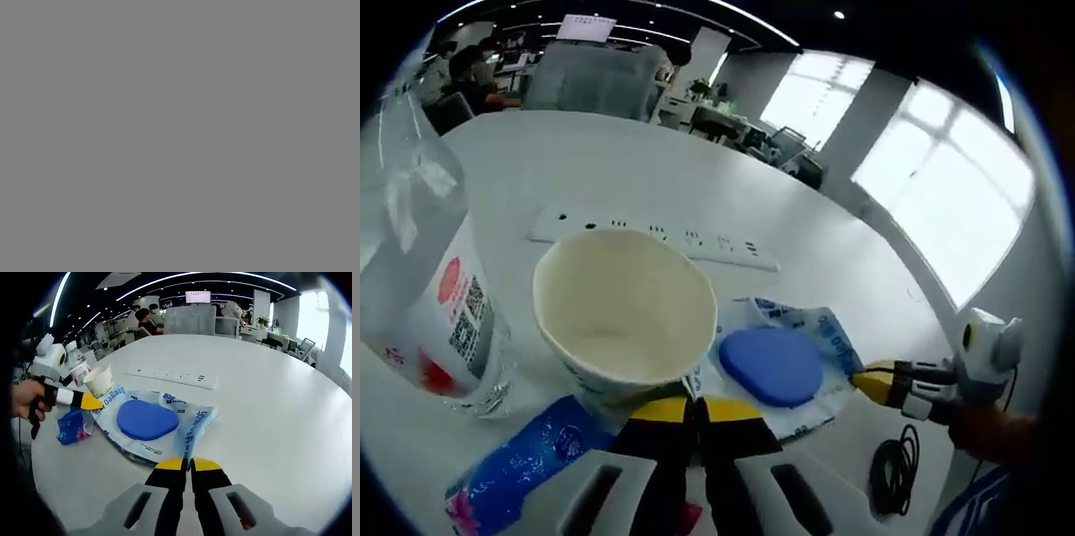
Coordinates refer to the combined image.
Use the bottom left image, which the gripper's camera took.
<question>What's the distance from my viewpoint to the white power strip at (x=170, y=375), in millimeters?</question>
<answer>Depth: 308 millimeters.</answer>
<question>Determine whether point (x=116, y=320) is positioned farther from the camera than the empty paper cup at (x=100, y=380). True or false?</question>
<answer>True</answer>
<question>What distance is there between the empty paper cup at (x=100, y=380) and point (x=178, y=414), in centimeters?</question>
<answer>About 16.9 centimeters apart.</answer>
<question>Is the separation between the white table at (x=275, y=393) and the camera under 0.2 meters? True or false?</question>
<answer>False</answer>
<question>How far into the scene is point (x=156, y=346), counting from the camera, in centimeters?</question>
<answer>The camera is 56.2 centimeters from point (x=156, y=346).</answer>
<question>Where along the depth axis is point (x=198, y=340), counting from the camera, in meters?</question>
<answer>Its depth is about 0.600 meters.</answer>
